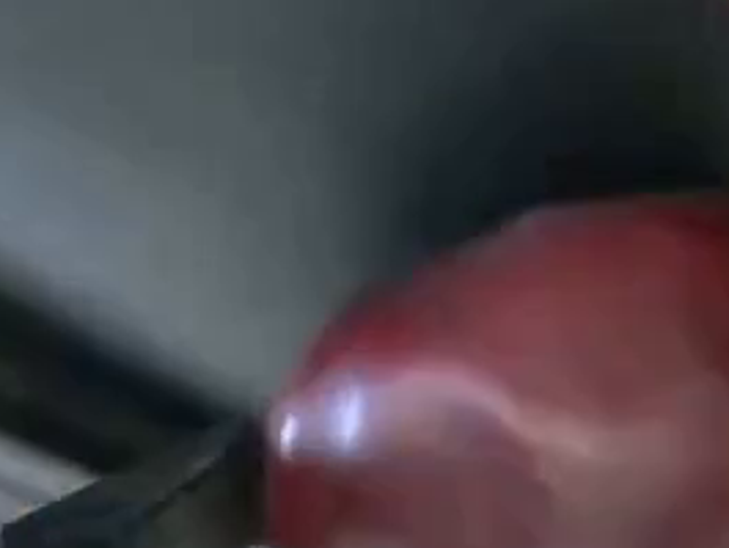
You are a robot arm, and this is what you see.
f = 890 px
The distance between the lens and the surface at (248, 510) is 104mm.
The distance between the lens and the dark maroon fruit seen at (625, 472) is 76mm.
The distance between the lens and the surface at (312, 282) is 140mm.
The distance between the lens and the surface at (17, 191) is 133mm.
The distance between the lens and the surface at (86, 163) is 129mm.
